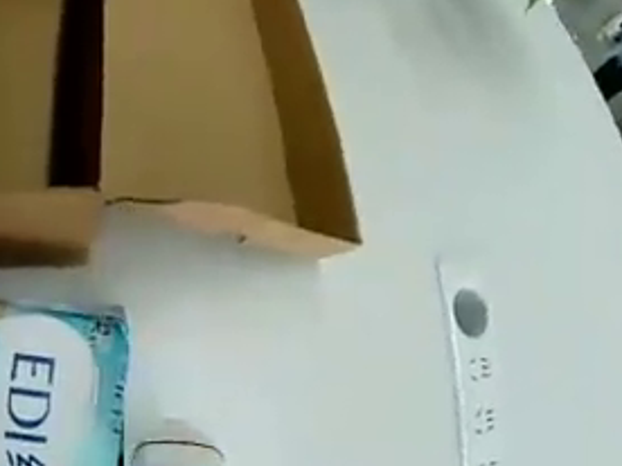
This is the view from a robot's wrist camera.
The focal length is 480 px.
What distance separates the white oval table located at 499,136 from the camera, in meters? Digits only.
0.503
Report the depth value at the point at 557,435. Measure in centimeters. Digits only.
39.0
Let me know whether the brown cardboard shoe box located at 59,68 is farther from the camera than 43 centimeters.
no
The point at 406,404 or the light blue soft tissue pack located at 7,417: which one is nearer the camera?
light blue soft tissue pack located at 7,417
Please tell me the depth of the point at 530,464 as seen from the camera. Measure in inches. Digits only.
14.2
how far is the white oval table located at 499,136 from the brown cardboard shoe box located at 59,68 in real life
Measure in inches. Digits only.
17.4
